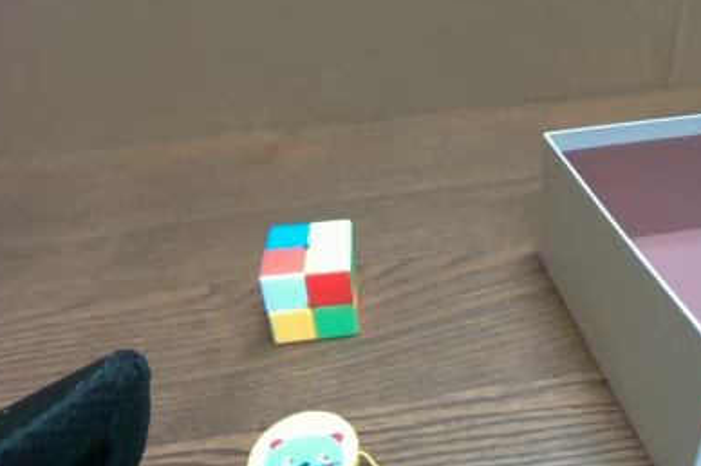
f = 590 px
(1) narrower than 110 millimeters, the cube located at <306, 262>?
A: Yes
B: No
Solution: A
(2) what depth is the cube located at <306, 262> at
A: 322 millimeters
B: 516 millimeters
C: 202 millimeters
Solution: A
